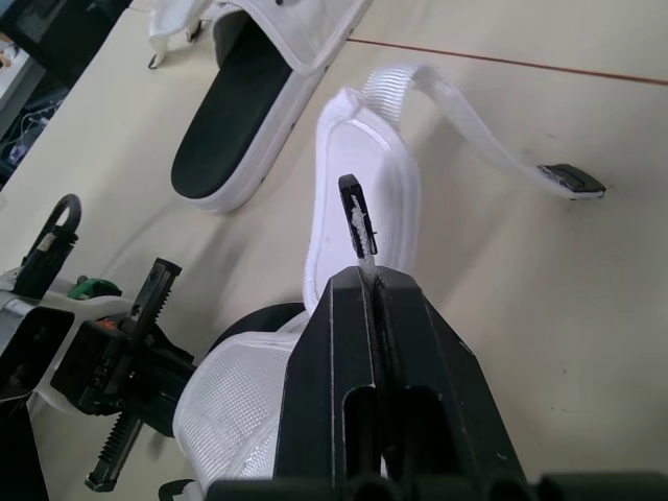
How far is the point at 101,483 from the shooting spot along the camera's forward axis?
209mm

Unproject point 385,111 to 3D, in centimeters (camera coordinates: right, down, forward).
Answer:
(1.5, -4.4, 12.5)

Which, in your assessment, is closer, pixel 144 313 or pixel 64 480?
pixel 144 313

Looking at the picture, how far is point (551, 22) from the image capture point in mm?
208

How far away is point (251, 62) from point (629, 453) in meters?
0.313

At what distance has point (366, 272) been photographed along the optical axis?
0.092m

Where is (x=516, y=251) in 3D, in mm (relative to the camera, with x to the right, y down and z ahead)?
(75, -2, 172)

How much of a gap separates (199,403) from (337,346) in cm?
12.2

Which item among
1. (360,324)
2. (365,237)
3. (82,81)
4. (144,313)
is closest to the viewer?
(360,324)

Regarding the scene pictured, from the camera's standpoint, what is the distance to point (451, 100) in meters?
0.130

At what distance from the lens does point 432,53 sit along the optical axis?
0.802ft

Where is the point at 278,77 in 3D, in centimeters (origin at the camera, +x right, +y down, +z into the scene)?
(-4.1, -12.1, 27.7)

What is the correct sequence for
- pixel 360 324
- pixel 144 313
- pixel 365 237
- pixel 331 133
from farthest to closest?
pixel 144 313 → pixel 331 133 → pixel 365 237 → pixel 360 324

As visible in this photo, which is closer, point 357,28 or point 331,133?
point 331,133

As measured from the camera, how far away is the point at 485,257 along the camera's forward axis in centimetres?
17.8

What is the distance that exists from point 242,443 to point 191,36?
17.98 inches

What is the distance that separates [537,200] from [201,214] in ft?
0.767

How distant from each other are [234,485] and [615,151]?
0.185 meters

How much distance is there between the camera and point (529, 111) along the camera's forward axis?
0.194 metres

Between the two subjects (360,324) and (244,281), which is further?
(244,281)

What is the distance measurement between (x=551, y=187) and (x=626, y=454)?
9.9 cm

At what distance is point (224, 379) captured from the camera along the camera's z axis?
16.5 centimetres

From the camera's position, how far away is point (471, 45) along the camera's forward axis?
0.758ft
